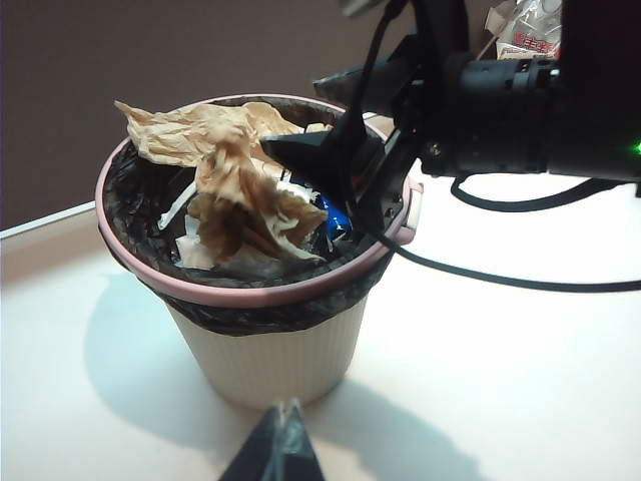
Query: Is the fingertip distance to the can located at (266,341) shorter than 20 cm?
Result: no
